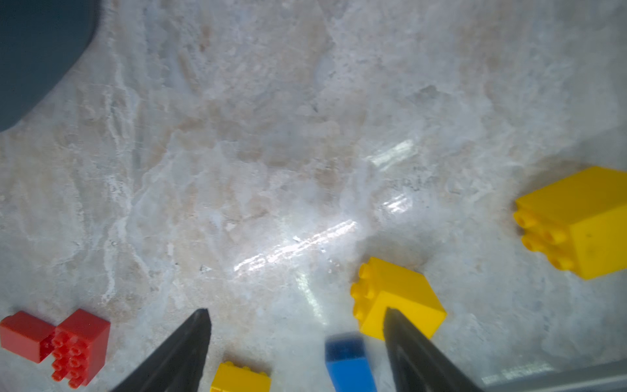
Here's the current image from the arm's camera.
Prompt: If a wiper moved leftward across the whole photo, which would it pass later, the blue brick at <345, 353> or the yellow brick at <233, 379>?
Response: the yellow brick

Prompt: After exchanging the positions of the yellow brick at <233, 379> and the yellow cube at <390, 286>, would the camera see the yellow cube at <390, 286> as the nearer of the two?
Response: no

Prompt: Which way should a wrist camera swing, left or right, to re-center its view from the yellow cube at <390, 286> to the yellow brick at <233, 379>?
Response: left

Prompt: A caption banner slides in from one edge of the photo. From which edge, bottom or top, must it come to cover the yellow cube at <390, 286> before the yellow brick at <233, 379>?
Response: top

